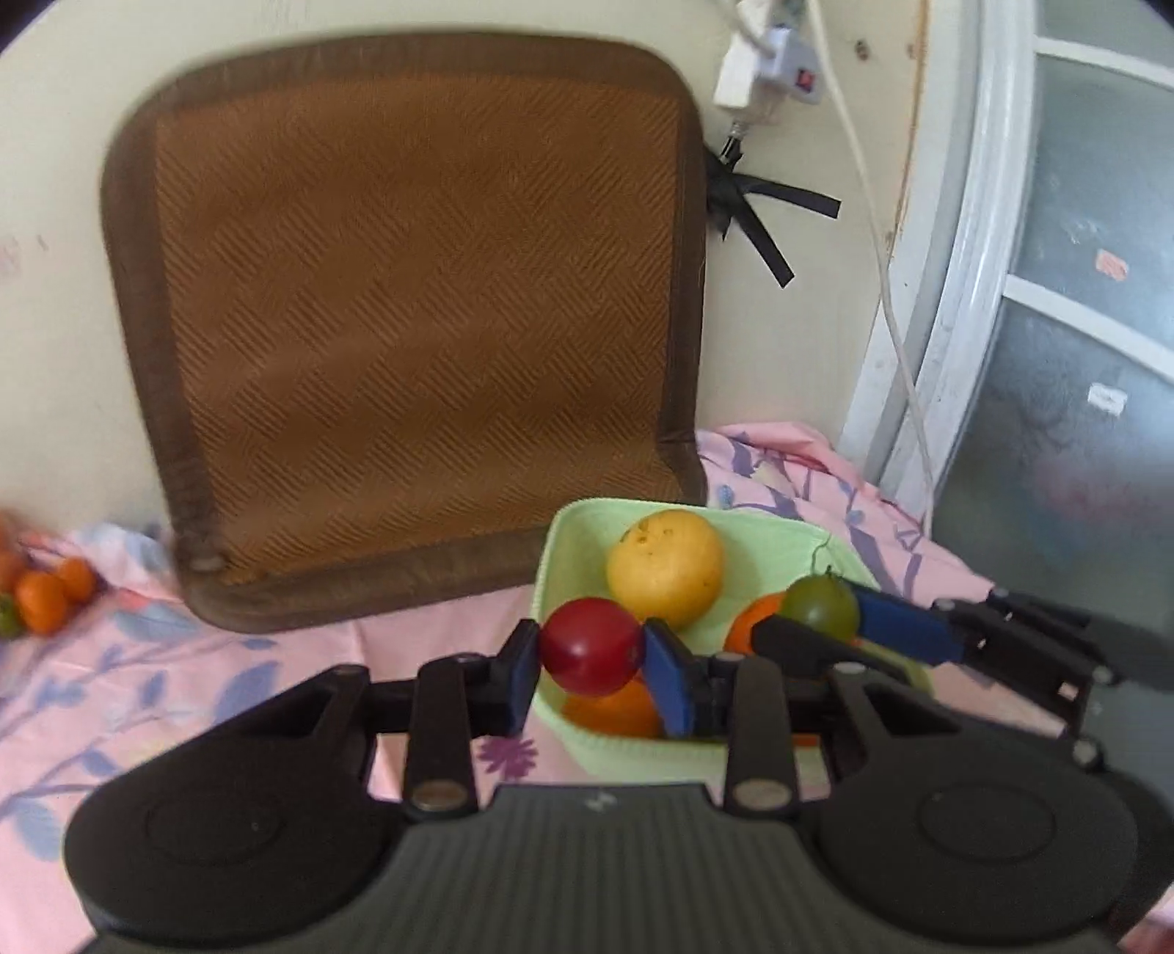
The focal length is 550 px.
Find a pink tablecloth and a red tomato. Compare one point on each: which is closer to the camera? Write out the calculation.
Pink tablecloth: at (220, 661), depth ≈ 22.1 cm
Red tomato: at (588, 640), depth ≈ 14.0 cm
Comparison: 14.0 < 22.1
Closer: red tomato
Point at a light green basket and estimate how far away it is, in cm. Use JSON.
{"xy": [624, 748], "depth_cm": 16.6}
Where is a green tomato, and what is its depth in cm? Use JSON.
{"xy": [819, 606], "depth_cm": 15.6}
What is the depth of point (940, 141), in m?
0.382
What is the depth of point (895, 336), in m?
0.337
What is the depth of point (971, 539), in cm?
47.7
